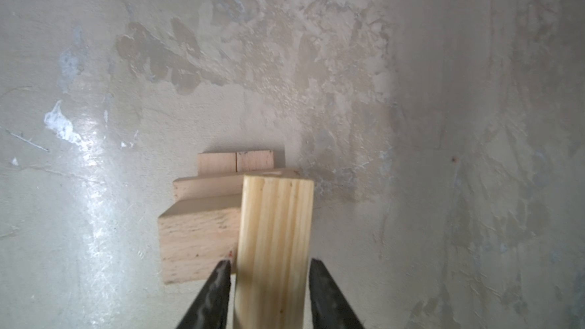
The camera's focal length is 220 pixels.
Q: To aim straight at the wood block located at (277, 206), how far up or down in the gripper frame should the gripper travel? (in centimetres) No need to be exact. Don't use digits.
A: Up three centimetres.
Q: What's the camera's distance to the wood block located at (277, 206)? (in centimetres) No need to be exact. Don't use digits.
A: Nine centimetres.
